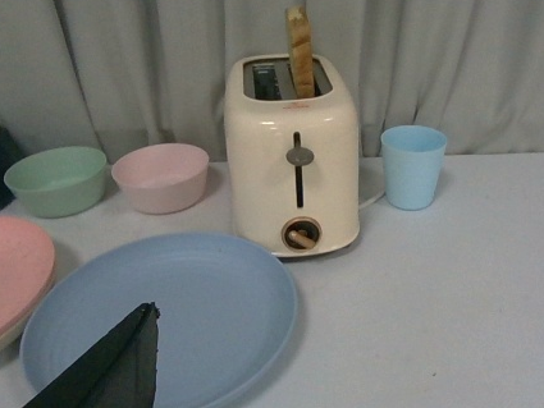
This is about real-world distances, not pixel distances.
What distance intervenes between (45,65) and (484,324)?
57.7 cm

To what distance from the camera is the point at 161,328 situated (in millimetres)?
458

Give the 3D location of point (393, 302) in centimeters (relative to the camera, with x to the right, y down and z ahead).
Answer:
(11.5, 9.3, 47.5)

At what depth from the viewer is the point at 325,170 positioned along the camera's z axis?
47.7 cm

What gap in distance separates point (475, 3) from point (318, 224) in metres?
0.340

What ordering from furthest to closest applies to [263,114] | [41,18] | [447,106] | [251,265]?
[447,106] → [41,18] → [251,265] → [263,114]

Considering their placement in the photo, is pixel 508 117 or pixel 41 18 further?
pixel 508 117

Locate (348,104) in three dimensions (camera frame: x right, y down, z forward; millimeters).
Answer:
(73, -95, 478)

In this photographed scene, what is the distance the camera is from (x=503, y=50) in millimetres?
620

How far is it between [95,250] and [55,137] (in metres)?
0.209

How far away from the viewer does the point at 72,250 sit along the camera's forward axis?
1.894ft

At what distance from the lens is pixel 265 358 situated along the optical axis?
1.329 feet

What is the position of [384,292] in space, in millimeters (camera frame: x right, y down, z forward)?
(109, 85, 487)

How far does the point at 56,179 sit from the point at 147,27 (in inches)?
9.25

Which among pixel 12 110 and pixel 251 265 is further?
pixel 12 110

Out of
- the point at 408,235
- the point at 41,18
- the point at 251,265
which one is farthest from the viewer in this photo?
the point at 41,18

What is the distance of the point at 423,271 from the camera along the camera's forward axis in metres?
0.511

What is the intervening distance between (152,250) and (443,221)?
0.326 m

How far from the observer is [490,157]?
71.0 centimetres

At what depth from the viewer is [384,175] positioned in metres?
0.612

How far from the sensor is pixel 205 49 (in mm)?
622

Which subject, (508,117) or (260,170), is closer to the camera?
(260,170)

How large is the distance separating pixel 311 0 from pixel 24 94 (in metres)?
0.379
